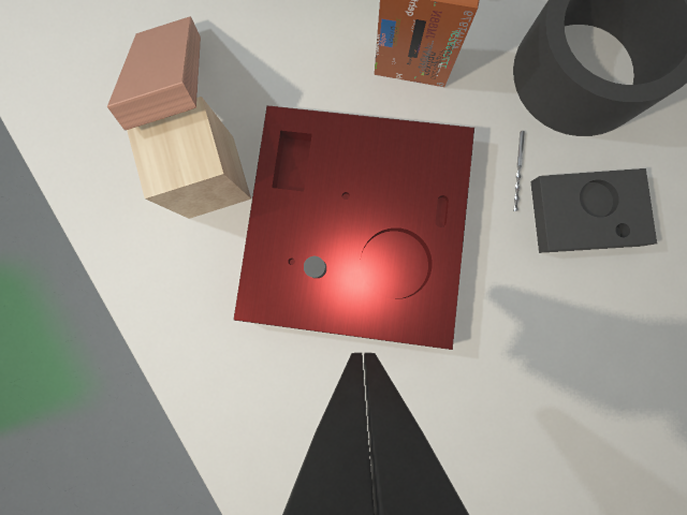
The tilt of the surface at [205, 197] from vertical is 0°.
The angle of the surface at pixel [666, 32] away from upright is 0°.
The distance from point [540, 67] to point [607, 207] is 11 centimetres.
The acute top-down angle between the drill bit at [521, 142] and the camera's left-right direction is 83°.
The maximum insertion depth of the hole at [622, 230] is 1 centimetre.
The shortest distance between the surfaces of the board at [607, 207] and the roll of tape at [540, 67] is 3 centimetres.
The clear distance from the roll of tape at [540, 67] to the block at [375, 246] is 5 centimetres.
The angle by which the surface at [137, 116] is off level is 56°.
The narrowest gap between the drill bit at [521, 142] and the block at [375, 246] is 4 centimetres.
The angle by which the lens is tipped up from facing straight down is 6°.
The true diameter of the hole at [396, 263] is 5 centimetres.
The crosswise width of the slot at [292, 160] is 2 centimetres.
